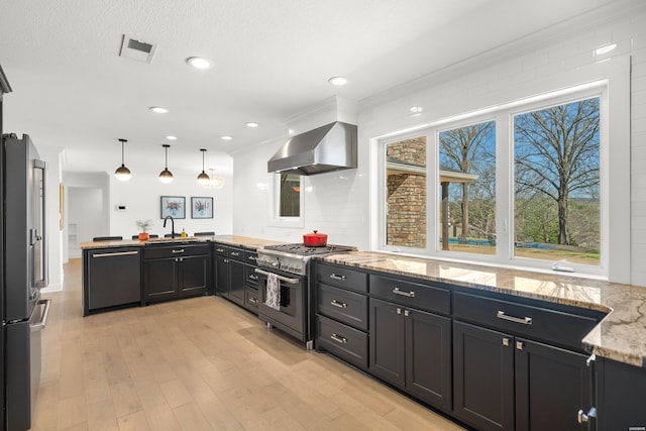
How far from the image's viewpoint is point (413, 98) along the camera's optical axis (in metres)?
3.18

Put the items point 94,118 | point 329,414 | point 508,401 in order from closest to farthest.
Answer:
point 508,401, point 329,414, point 94,118

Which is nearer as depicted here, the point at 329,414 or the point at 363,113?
the point at 329,414

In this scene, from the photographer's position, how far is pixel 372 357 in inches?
103

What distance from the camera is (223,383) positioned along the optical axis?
263 cm

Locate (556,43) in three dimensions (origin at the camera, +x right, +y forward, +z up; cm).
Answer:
(158, 224, 116)

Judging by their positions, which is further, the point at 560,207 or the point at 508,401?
the point at 560,207

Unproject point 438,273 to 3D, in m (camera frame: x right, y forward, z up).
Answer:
(0.80, 2.30, -0.40)

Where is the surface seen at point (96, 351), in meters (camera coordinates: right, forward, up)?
(-2.22, 3.25, -1.33)

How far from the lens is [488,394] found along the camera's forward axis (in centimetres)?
190

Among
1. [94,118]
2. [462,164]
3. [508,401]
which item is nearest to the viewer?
[508,401]

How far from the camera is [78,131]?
485 centimetres

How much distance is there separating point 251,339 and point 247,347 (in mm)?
217

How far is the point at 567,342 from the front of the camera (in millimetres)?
1604

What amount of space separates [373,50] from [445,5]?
66cm

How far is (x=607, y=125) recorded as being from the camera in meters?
2.11

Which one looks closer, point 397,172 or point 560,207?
point 560,207

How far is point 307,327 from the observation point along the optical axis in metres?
3.22

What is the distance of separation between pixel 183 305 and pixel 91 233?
26.3 feet

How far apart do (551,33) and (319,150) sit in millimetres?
1996

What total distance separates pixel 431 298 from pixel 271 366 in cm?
157

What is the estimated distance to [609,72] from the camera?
2018 millimetres

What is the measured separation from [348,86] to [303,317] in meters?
2.27
